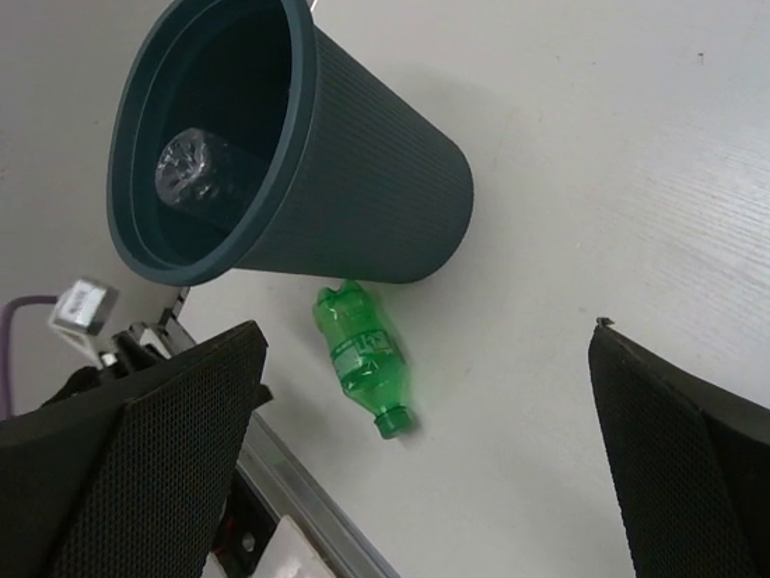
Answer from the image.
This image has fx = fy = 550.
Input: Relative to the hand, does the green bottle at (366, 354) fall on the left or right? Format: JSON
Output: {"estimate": "left"}
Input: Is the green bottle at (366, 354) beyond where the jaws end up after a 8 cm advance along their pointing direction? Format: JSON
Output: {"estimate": true}
